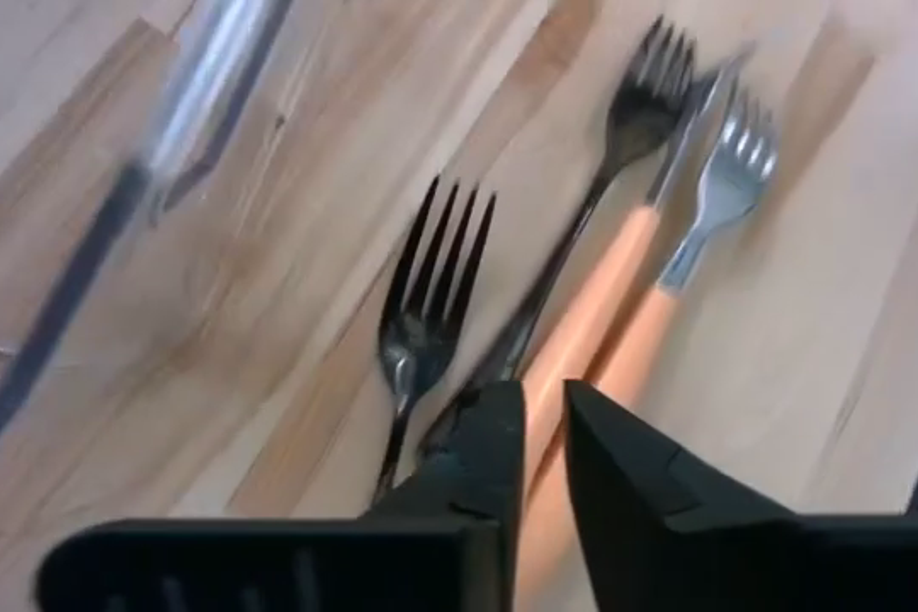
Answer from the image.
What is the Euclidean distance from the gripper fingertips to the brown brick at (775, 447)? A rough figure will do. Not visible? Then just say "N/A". N/A
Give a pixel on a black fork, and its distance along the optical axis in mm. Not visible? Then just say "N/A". (425, 315), 166 millimetres
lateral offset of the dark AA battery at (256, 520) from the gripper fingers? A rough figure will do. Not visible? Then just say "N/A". N/A
